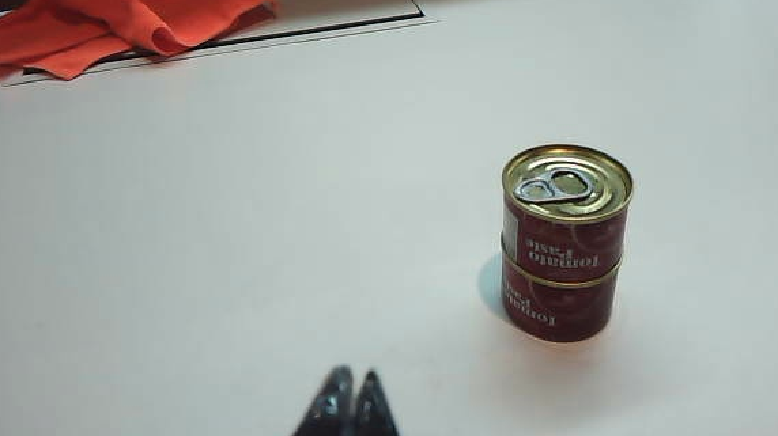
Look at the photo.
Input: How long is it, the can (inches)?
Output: 3.5 inches
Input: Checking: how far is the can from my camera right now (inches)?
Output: 10.0 inches
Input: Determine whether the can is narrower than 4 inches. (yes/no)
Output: yes
